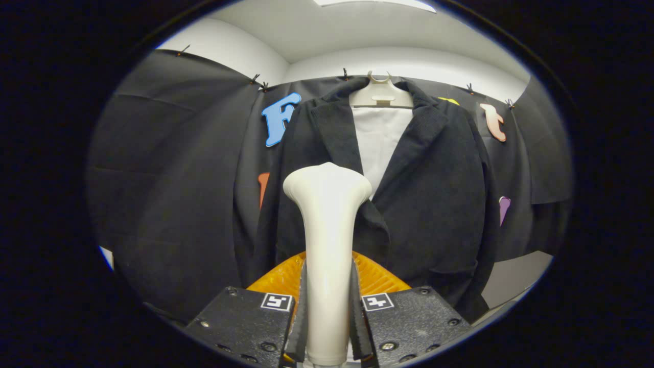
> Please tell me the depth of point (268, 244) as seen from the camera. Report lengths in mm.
245 mm
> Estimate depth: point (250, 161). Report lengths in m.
0.763 m
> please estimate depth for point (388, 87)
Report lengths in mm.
262 mm
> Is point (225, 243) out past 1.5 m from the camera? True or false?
false
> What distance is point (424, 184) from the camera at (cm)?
20.0 cm
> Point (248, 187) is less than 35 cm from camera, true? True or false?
false
